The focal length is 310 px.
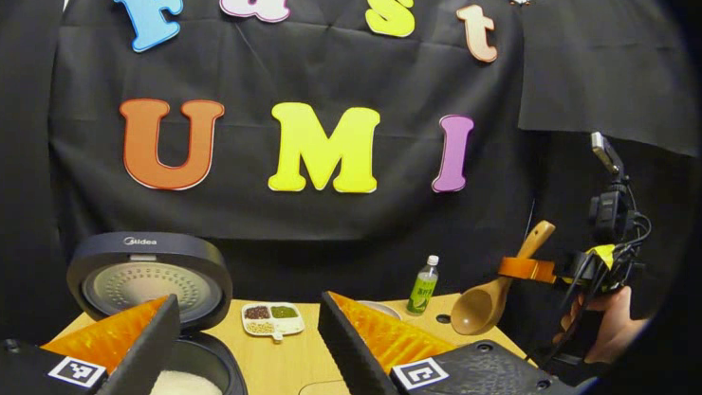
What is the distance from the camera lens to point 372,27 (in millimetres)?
811

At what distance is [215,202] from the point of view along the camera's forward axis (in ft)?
2.629

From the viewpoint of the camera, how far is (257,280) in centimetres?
87.0

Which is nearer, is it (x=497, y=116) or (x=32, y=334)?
(x=32, y=334)

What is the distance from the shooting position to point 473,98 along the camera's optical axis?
0.908 m

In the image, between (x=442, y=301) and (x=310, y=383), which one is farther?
(x=442, y=301)

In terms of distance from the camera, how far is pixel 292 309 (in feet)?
2.358

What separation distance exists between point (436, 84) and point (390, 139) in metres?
0.260

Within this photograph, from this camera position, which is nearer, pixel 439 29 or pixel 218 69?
pixel 218 69

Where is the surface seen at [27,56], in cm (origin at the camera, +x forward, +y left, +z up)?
(35.9, 82.7, 42.7)

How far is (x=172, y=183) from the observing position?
2.446ft

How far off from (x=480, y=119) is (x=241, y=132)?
2.517 ft

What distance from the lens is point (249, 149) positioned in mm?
805

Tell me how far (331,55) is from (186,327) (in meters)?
0.849

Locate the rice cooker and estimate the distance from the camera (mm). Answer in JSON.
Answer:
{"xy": [187, 392], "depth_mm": 341}

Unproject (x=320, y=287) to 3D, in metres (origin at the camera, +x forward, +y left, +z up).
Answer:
(0.947, 0.085, -0.333)

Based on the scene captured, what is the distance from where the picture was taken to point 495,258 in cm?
100.6

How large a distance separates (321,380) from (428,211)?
659 mm
